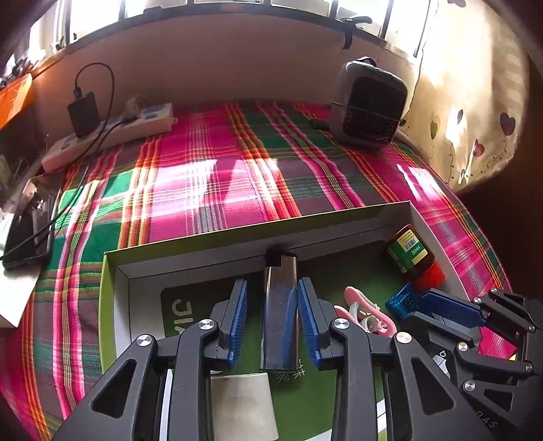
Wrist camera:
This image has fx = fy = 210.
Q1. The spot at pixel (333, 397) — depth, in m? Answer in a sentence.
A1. The spot at pixel (333, 397) appears at a camera distance of 0.094 meters.

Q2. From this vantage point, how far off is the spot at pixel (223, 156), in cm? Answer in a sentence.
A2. The camera is separated from the spot at pixel (223, 156) by 22.7 centimeters.

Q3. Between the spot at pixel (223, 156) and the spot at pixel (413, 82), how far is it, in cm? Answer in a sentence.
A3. Measured point to point, the spot at pixel (413, 82) and the spot at pixel (223, 156) are 50.9 centimeters apart.

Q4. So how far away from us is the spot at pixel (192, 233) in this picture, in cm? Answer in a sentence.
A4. The distance between the lens and the spot at pixel (192, 233) is 15.7 centimeters.

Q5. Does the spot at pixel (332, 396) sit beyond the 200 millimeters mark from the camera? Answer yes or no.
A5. No.

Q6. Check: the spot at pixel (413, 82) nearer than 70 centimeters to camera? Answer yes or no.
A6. Yes.

